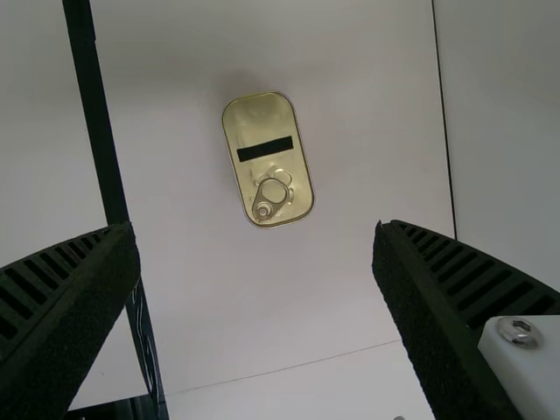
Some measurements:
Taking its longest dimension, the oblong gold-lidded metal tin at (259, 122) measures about 10.0 centimetres.
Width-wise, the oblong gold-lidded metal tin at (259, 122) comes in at 5.4 centimetres.
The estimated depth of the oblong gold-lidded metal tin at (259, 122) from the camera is 25.8 centimetres.
